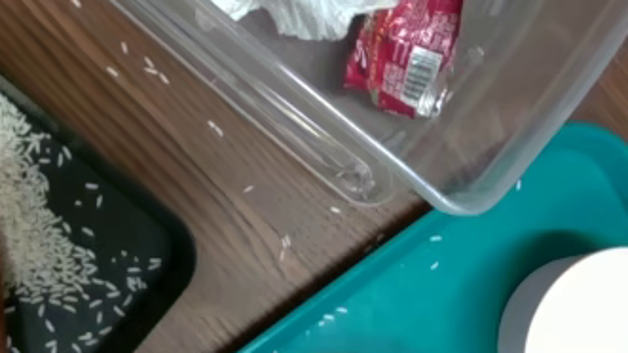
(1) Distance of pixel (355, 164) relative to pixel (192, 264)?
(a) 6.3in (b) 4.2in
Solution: (b)
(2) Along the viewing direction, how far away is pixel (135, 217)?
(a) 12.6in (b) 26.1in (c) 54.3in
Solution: (a)
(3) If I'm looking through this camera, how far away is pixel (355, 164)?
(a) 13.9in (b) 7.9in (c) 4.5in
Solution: (a)
